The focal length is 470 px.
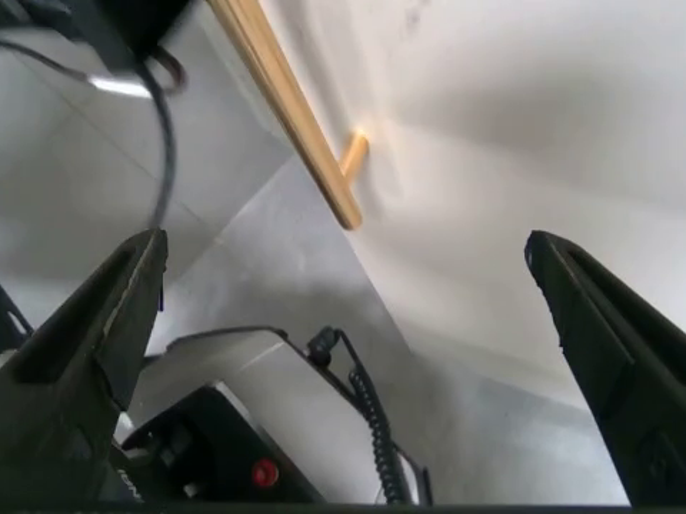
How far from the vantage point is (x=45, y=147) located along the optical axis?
599 millimetres

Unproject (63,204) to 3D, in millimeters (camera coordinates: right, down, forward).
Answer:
(-416, -78, 666)

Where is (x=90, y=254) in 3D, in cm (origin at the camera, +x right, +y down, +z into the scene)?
(-43.0, -0.4, 76.6)

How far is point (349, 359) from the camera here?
2.673 ft

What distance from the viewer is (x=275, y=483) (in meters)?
0.746

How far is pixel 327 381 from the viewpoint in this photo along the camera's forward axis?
795 mm

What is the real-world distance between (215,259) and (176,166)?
0.774ft

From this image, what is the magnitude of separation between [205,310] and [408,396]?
1.393 ft

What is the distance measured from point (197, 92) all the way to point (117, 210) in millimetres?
232

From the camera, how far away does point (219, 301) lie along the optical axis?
90.8 centimetres

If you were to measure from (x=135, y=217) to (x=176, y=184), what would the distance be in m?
0.090

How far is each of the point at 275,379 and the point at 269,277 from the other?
191 mm

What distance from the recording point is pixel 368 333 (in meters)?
0.787

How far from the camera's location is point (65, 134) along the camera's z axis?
605mm

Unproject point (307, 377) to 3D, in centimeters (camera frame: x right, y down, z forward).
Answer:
(-6.1, 20.8, 79.8)

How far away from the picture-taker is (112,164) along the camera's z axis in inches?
26.64

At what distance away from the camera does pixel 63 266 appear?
0.735 m

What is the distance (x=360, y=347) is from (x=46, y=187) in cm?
53.9
